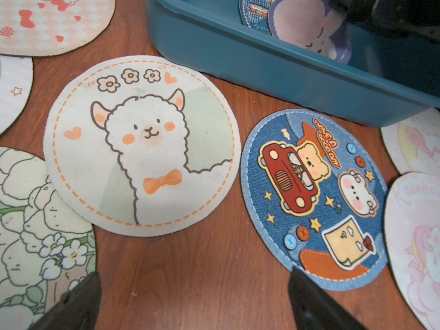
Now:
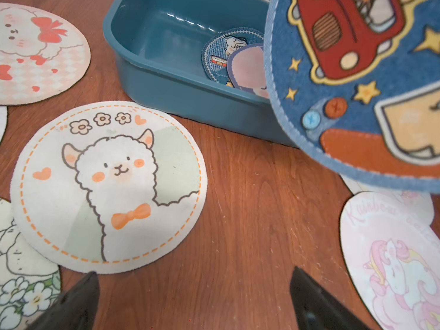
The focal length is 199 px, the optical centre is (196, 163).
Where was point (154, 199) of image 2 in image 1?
[185, 166]
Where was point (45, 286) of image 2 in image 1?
[81, 243]
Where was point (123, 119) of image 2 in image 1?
[152, 77]
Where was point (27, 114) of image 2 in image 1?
[52, 67]
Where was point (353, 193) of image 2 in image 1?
[401, 173]
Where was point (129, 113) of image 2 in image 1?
[158, 70]
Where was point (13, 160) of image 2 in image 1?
[42, 116]
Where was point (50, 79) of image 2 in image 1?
[74, 28]
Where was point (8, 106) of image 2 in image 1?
[33, 58]
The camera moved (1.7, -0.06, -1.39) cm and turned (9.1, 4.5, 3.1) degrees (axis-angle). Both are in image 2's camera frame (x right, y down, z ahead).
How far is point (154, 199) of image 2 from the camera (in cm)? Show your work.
Match in image 1: (185, 166)
Lens distortion: small
With the camera's turn undone = (185, 166) rotated by (-9.1, -4.5, -3.1) degrees = (170, 199)
Shift in x = 170 - 154 = 16 px
Pixels from centre = 170 - 196 = -26 px
Depth = (focal length * move right - pixels from centre * move ahead) / shift = (199 * 1.7 - (-26) * (-1.39)) / 16 = (338.3 - 36.14) / 16 = 302.16 / 16 = 18.9 cm
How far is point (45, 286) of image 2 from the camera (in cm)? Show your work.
Match in image 1: (81, 243)
Lens distortion: small, but non-square pixels can throw off triangulation
Depth ≈ 14.3 cm
